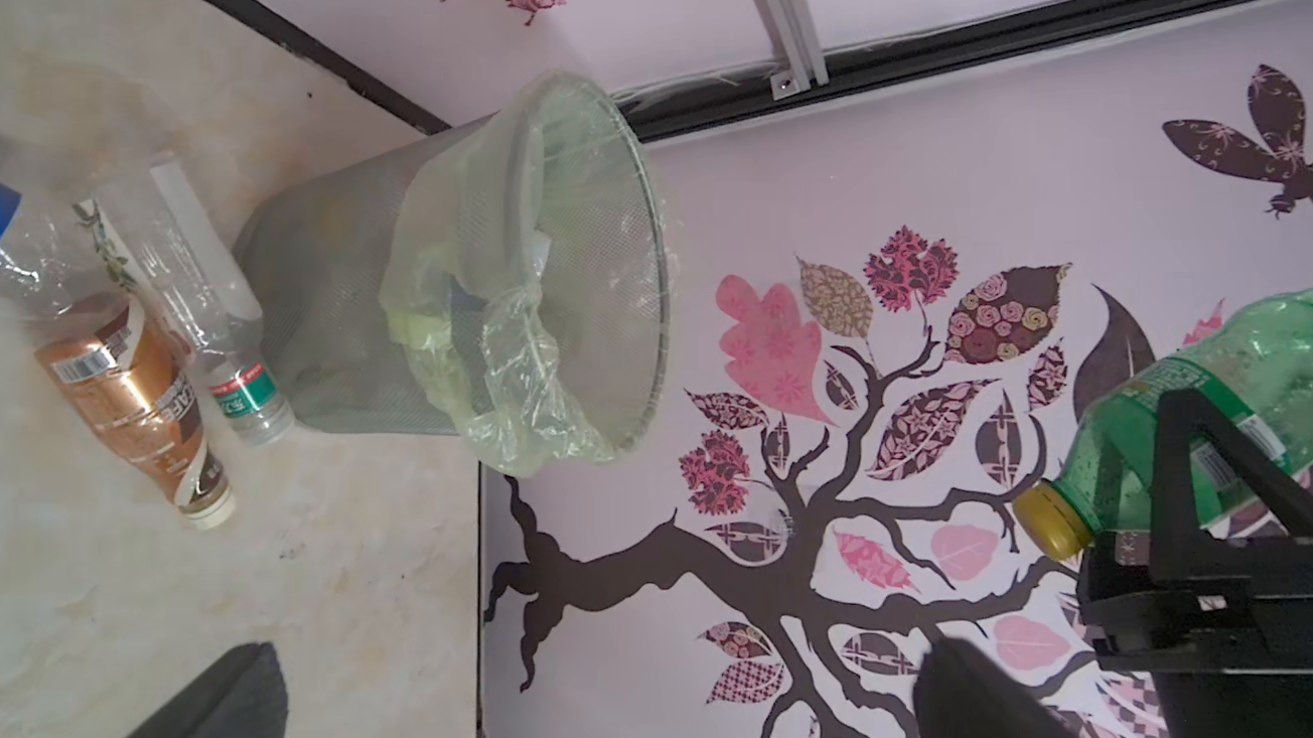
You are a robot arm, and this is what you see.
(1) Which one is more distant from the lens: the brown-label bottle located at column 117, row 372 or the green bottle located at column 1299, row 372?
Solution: brown-label bottle
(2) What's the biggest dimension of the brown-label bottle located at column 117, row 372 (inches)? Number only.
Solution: 7
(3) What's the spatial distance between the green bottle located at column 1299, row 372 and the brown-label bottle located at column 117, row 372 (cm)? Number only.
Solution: 59
